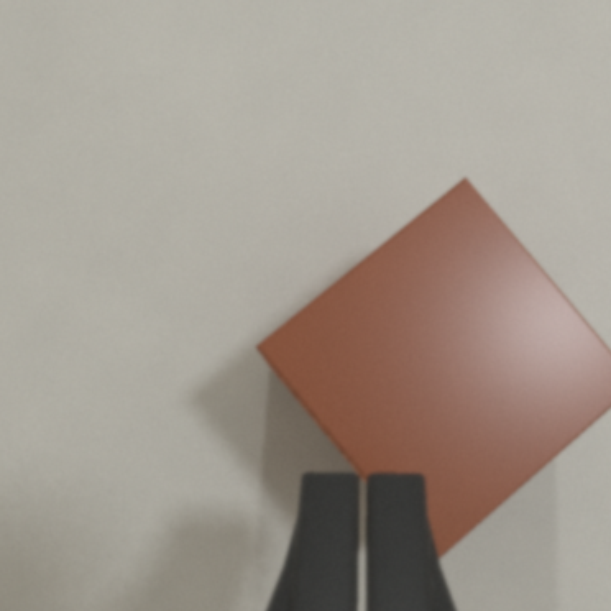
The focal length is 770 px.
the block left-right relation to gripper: Right.
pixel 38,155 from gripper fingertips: 10 centimetres.
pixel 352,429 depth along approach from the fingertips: 2 centimetres.
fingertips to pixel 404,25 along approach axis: 10 centimetres.
